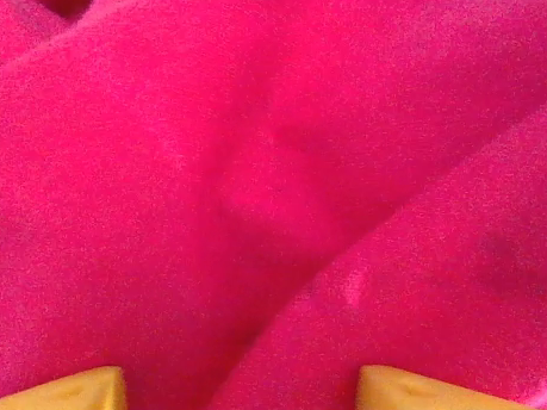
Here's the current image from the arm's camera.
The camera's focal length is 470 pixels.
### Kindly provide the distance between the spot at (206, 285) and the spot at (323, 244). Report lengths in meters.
0.025 m

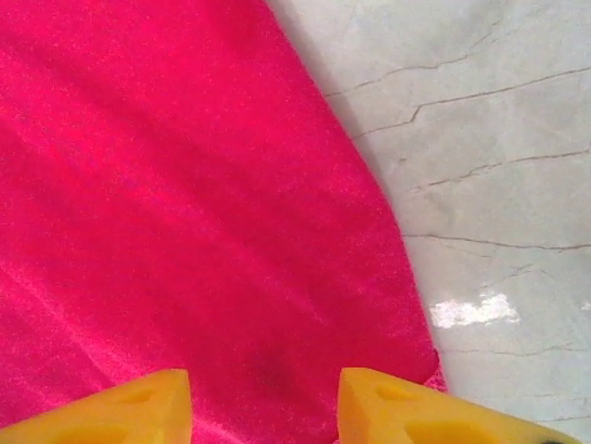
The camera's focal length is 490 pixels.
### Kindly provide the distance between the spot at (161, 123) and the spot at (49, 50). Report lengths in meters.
0.033 m

